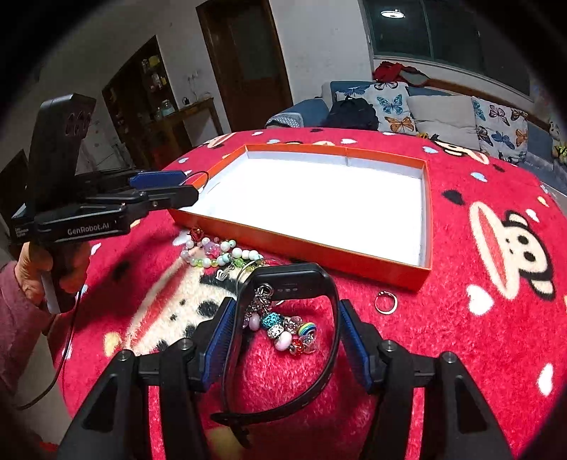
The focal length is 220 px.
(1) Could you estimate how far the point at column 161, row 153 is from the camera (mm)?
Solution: 2279 mm
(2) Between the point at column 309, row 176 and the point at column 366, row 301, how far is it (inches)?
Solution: 7.7 in
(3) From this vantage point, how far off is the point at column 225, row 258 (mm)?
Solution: 201 mm
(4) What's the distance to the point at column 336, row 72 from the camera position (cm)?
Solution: 144.7 cm
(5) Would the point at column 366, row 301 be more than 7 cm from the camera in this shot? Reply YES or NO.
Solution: YES
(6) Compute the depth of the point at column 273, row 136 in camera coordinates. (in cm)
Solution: 48.0 cm
